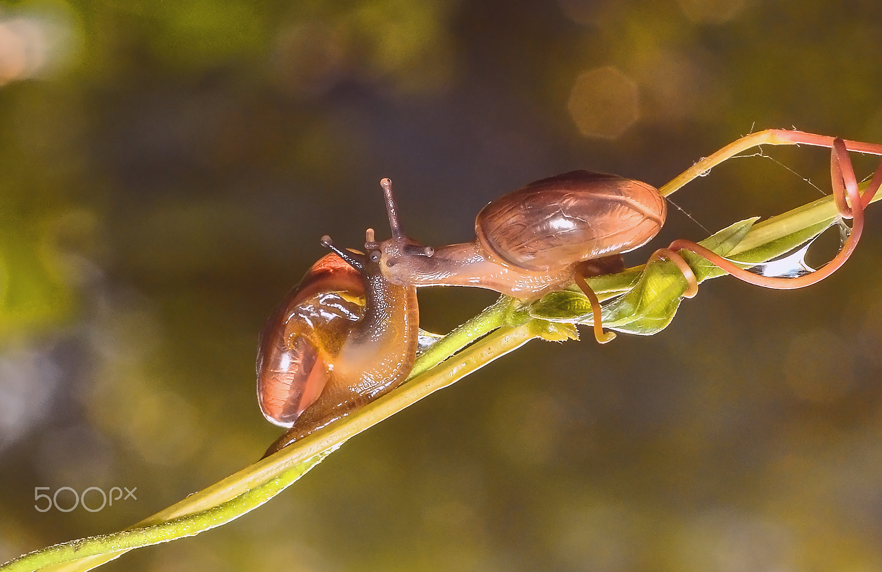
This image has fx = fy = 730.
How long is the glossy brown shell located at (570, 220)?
14 mm.
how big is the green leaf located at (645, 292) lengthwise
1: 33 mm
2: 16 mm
2
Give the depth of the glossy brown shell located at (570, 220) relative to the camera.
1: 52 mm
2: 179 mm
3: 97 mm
1
